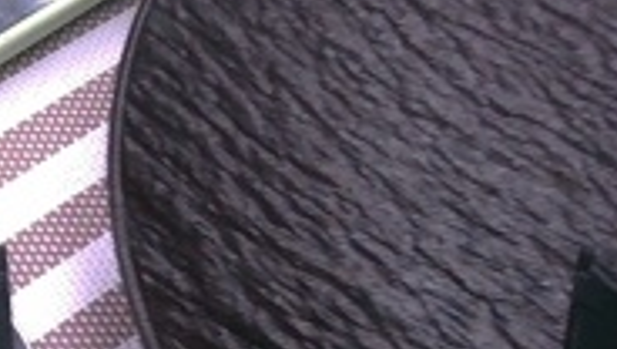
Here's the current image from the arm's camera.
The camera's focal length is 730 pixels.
Please verify whether the lens is less than 8 centimeters from the plate @ <454, 88>.
Answer: no
Please verify whether the lens is less than 35 centimeters from the spot at <444, 186>.
Answer: yes
Please verify whether the lens is less than 7 centimeters from the spot at <182, 276>.
Answer: no
Please verify whether the lens is less than 9 centimeters from the spot at <360, 283>.
Answer: no
Please verify whether the lens is less than 7 centimeters from the spot at <212, 239>.
Answer: no
